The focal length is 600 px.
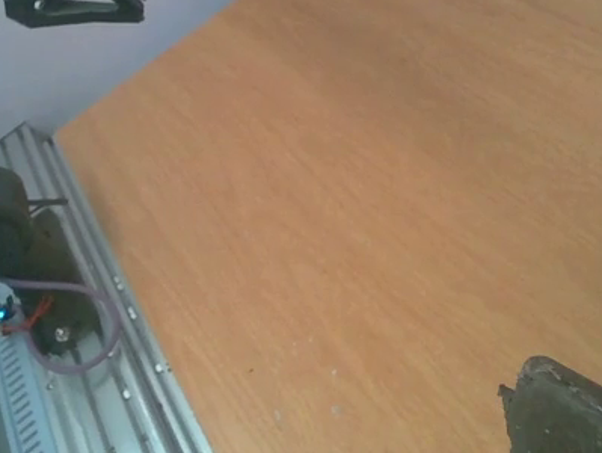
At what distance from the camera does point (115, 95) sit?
79.7cm

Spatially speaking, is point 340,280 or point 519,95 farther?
point 519,95

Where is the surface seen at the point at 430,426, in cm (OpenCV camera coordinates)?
(8.8, 13.6, 43.3)

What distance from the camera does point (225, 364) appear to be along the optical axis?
20.10 inches

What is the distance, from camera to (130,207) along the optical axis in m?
0.658

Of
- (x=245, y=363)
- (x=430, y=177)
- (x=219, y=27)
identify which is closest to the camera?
(x=245, y=363)

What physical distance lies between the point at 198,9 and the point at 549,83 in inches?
21.04

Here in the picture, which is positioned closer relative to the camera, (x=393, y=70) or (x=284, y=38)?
(x=393, y=70)

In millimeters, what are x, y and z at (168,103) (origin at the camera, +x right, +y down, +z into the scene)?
(-170, -158, 741)

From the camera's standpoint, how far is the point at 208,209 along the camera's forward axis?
0.615 m

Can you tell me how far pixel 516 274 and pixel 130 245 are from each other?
377 mm

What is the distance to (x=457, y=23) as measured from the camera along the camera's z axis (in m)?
0.643

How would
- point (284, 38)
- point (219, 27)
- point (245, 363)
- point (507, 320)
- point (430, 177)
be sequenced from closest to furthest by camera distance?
1. point (507, 320)
2. point (245, 363)
3. point (430, 177)
4. point (284, 38)
5. point (219, 27)

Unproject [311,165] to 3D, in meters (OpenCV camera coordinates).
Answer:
(0.010, -0.062, 0.601)

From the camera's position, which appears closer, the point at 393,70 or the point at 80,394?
the point at 80,394

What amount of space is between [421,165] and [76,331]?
14.50 inches

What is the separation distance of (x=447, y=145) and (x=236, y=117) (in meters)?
0.247

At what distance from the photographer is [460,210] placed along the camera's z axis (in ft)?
1.698

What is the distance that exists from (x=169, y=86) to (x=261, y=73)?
0.450 feet

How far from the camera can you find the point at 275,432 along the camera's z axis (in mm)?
465

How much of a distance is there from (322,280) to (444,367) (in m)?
0.125

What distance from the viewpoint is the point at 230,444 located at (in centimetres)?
47.1

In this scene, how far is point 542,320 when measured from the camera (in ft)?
1.467
